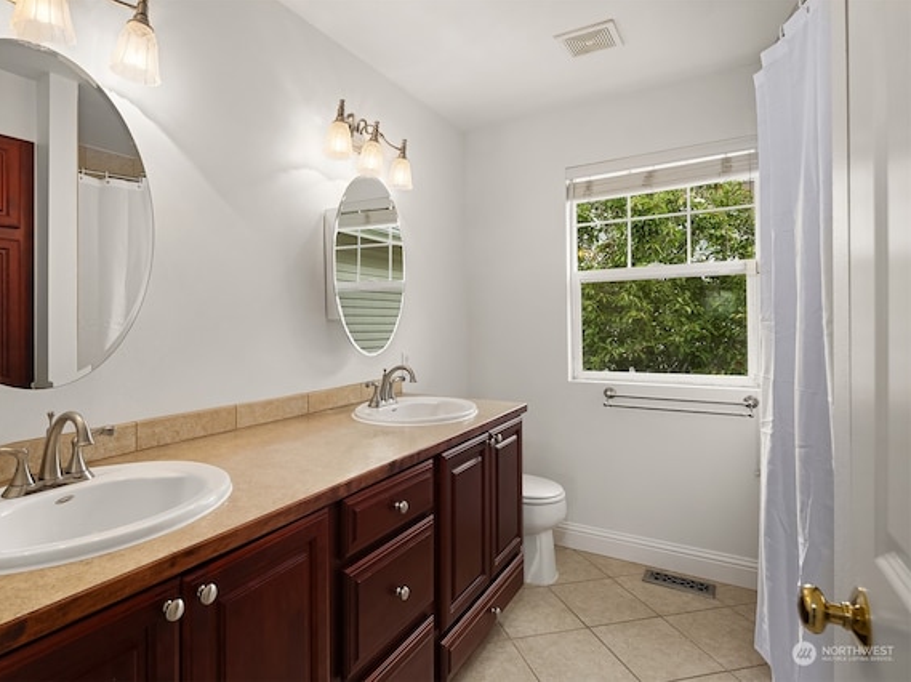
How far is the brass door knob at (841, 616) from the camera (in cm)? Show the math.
Edge pixels: (798, 615), (871, 615)
Real size ≈ 8.8 cm
Apparent size = 871 - 798 = 73 px
Focal length ≈ 510 px
Depth = focal length · real size / apparent size = 510 · 8.8 / 73 = 61.5 cm
